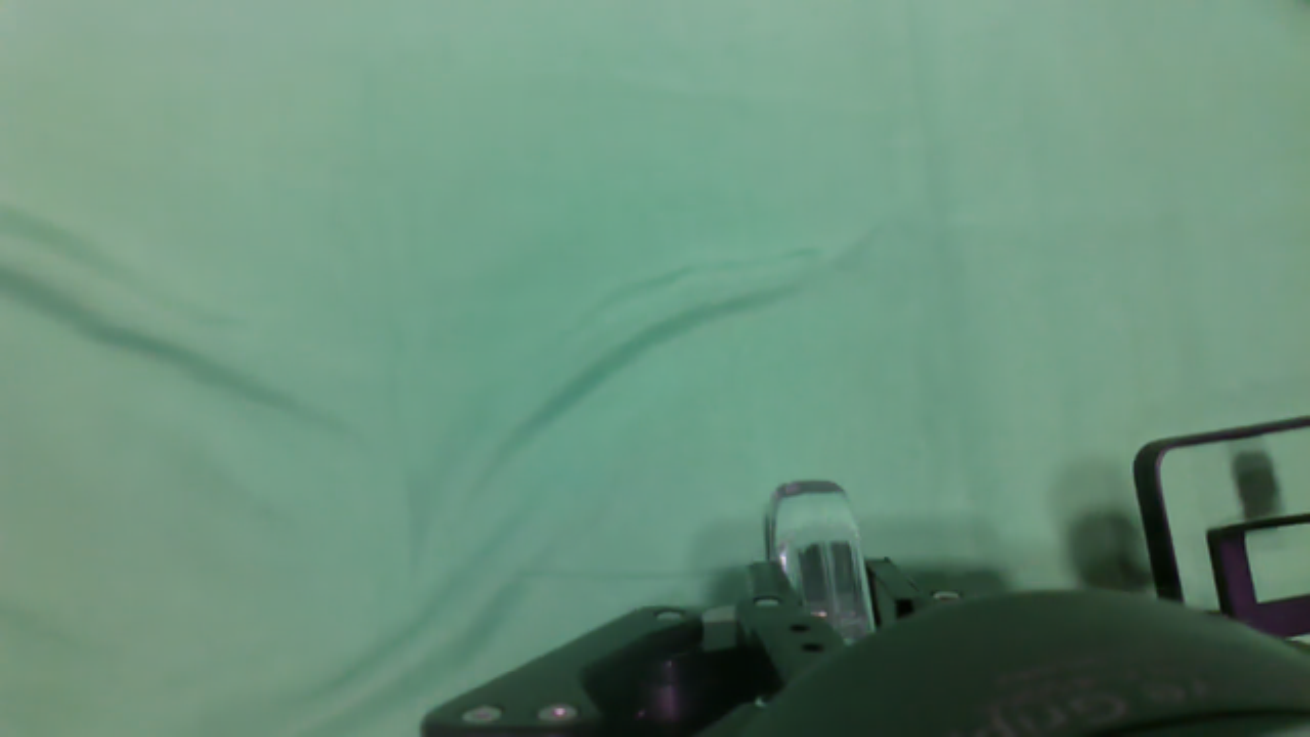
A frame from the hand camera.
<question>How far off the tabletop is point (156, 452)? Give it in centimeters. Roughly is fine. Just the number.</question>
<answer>0</answer>
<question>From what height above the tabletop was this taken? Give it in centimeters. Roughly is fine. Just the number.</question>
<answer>30</answer>
